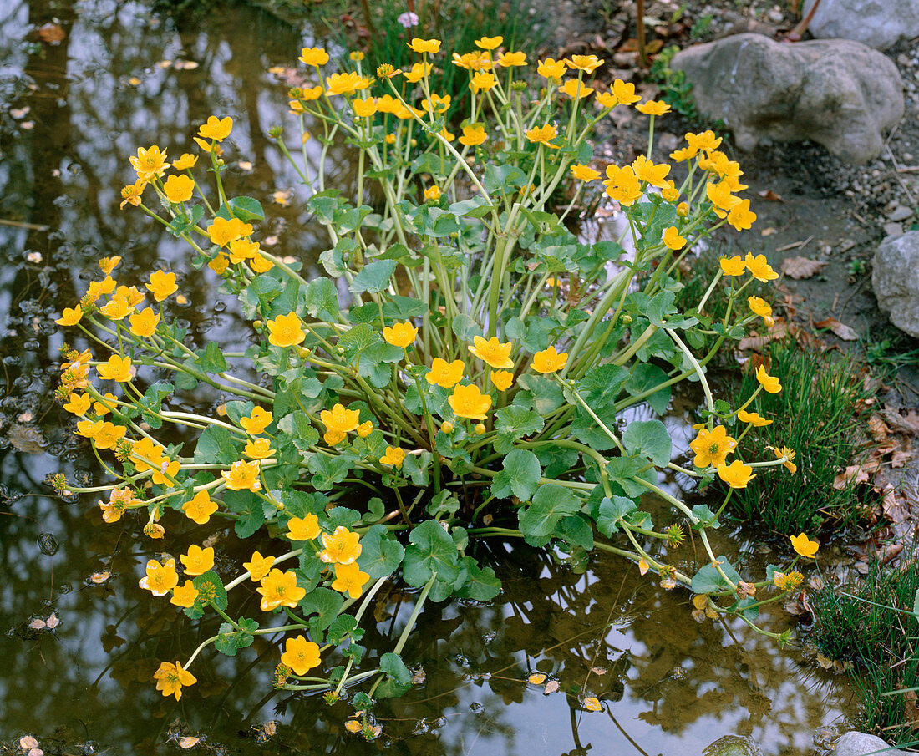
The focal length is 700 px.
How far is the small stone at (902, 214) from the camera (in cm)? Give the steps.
Endpoints: (889, 214), (913, 214)
Actual span ≈ 11.4 cm
Apparent span = 913 - 889 = 24 px
Depth = focal length · actual span / apparent span = 700 · 11.4 / 24 = 332.5 cm
